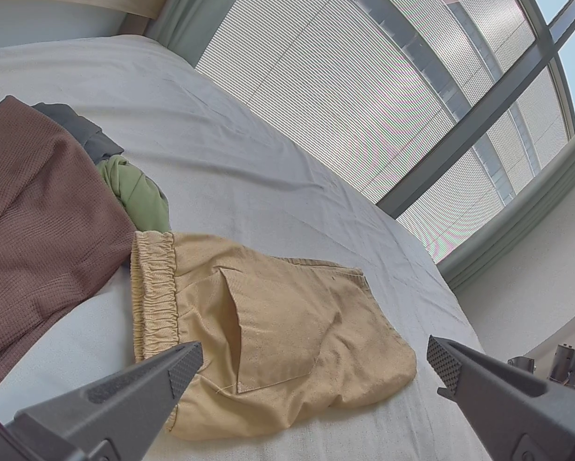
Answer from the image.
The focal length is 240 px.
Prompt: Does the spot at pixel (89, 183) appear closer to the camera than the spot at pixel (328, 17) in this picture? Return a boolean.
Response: True

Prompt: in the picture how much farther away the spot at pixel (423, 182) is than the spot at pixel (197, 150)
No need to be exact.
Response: 33 inches.

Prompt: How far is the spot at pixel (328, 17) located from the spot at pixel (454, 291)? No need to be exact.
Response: 83 inches.

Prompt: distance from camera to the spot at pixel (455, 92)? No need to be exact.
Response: 42 inches.

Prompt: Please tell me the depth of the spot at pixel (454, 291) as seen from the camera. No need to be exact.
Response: 68 inches.

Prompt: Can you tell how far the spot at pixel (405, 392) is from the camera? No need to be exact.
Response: 14 inches.

